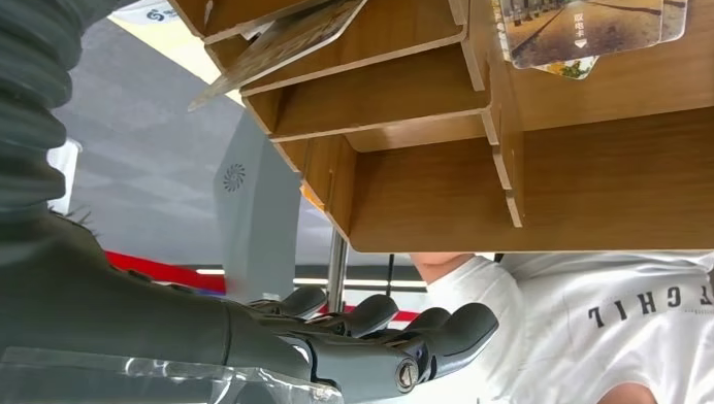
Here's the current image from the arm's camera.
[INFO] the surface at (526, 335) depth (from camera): 73.7 cm
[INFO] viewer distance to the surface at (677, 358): 70.4 cm
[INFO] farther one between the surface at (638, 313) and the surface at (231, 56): the surface at (638, 313)
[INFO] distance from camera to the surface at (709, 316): 71.4 cm
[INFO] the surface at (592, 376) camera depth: 70.9 cm
